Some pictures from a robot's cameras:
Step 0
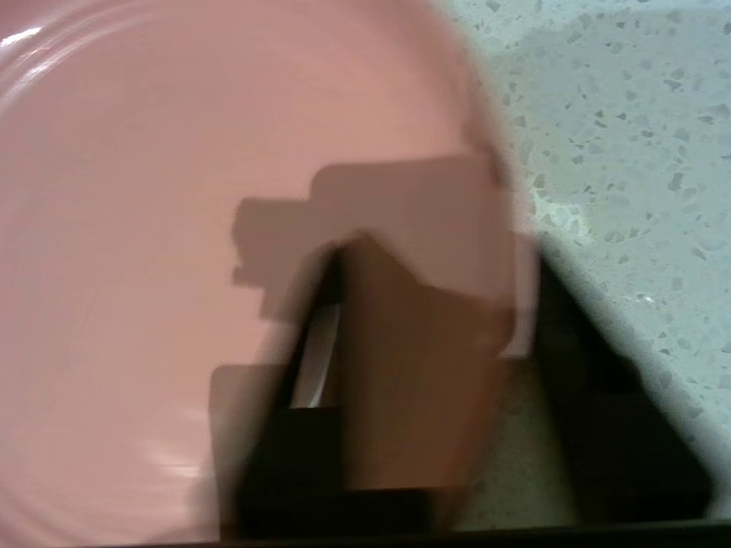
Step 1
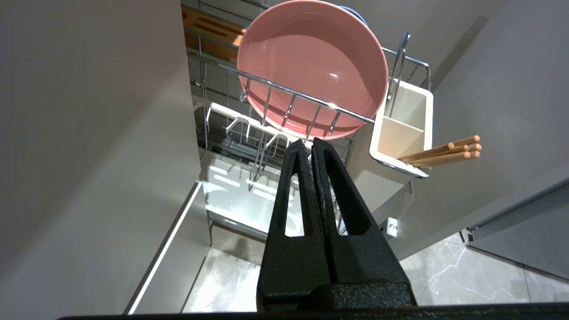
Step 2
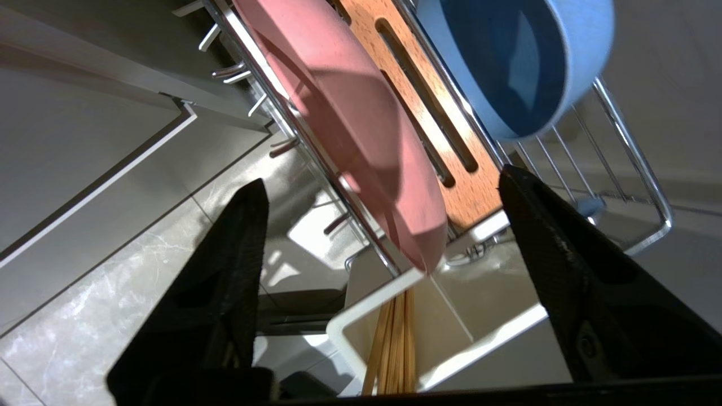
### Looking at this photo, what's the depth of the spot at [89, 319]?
approximately 33.8 inches

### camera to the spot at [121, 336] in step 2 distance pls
approximately 34.1 inches

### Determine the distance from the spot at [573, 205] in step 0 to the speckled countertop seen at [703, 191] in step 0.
approximately 1.3 inches

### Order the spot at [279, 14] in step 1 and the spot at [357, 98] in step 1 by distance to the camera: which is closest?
the spot at [279, 14] in step 1

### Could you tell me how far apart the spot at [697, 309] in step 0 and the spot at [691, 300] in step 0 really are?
approximately 0.1 inches

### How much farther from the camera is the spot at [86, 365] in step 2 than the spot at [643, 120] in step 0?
29.4 inches

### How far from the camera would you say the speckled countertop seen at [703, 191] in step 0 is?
approximately 4.7 inches

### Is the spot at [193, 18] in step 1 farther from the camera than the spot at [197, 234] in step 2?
no

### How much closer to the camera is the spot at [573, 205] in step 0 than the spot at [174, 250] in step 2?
28.1 inches

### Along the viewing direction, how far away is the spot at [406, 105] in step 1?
approximately 17.5 inches

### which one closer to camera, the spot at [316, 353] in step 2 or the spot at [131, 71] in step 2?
the spot at [131, 71] in step 2

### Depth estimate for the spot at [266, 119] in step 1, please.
approximately 17.7 inches

